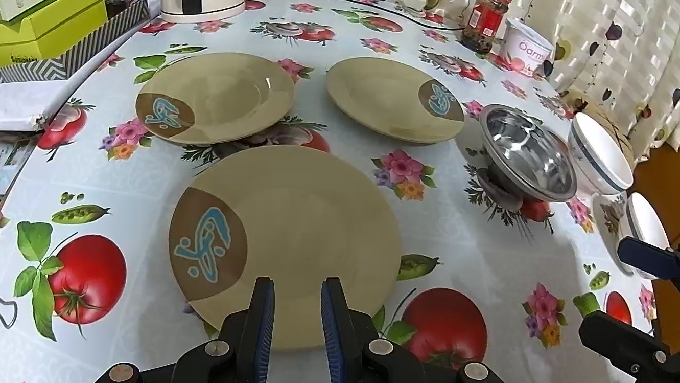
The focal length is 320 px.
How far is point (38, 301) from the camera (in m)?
0.16
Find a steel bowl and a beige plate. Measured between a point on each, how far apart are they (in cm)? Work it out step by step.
Steel bowl: at (528, 154), depth ~ 27.7 cm
Beige plate: at (295, 216), depth ~ 21.5 cm
Offset in the image plane ~ 26.8 cm
Depth offset = 27.7 - 21.5 = 6.2 cm
Total distance = sqrt(offset in the image plane**2 + depth offset**2) = sqrt(26.8**2 + 6.2**2) = 27.5 cm
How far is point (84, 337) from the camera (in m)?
0.15
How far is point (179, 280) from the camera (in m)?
0.17
